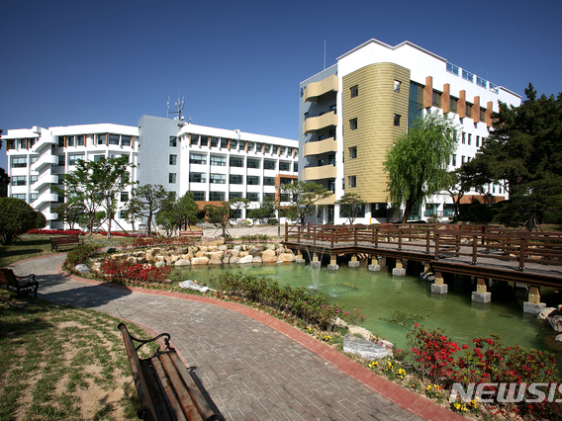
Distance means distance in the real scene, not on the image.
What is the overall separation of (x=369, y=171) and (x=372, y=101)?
274 inches

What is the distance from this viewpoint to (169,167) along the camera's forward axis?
49.9 m

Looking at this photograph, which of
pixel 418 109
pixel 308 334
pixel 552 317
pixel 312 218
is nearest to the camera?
pixel 308 334

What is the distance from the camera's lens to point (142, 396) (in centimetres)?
291

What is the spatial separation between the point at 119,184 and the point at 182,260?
1216cm

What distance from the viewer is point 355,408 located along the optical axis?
13.4 ft

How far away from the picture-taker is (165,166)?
49349mm

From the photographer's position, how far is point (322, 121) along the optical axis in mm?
35811

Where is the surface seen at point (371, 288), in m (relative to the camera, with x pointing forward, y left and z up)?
(13.66, -4.02, -3.44)

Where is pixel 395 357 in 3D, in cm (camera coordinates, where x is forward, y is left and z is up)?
(569, -211, -271)

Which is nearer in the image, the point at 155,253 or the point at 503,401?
the point at 503,401

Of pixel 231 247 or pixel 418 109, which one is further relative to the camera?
pixel 418 109

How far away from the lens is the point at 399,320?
9.09 m

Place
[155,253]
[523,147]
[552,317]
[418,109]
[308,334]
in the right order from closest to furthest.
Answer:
[308,334] → [552,317] → [155,253] → [523,147] → [418,109]

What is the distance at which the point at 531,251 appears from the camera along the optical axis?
10.3 m

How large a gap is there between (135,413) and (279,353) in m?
2.62

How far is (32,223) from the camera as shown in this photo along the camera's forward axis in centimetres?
2129

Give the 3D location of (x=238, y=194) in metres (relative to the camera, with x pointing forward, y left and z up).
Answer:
(55.31, 7.54, 2.93)

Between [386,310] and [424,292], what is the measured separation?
3.98m

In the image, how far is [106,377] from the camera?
4.45m

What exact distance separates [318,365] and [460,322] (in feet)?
21.4

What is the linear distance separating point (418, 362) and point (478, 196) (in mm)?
45626
